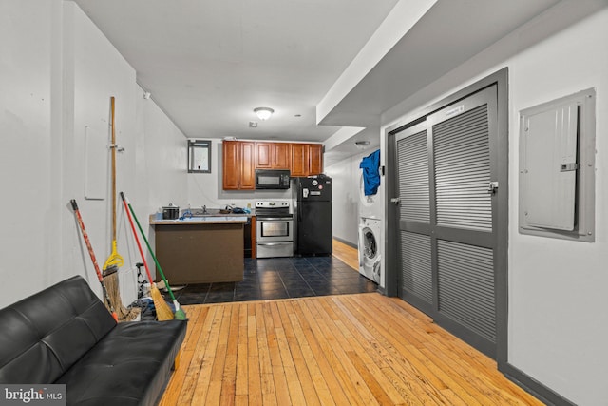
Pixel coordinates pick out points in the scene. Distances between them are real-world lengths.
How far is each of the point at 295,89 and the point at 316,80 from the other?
0.37 metres

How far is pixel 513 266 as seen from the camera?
6.27ft

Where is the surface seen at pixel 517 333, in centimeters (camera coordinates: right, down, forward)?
(138, 84, 187)

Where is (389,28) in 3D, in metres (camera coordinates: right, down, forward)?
(0.64, -1.31, 2.17)

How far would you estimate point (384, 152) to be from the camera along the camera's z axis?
11.8ft

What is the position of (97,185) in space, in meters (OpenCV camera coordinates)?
(-1.70, -0.14, 2.38)

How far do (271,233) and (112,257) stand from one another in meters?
3.47

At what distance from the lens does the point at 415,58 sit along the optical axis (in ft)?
7.48

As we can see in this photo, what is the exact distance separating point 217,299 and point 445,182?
2.81 meters

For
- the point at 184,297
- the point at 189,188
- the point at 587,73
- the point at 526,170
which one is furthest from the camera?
the point at 189,188

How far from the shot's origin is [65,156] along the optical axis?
2.03 meters

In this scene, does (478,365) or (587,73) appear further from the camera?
(478,365)

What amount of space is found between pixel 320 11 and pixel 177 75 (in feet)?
6.17

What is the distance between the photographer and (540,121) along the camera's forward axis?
170 centimetres

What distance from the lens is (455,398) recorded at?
1.69 m

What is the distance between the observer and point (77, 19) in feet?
6.88

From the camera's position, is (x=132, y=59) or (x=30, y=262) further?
(x=132, y=59)

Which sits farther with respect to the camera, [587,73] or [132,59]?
[132,59]

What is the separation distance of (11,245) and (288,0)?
2287 millimetres

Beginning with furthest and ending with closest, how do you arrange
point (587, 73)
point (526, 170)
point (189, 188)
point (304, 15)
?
point (189, 188) > point (304, 15) > point (526, 170) > point (587, 73)

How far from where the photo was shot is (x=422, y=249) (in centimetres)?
302

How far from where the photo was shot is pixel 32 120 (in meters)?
1.74

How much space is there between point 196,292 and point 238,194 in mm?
3083
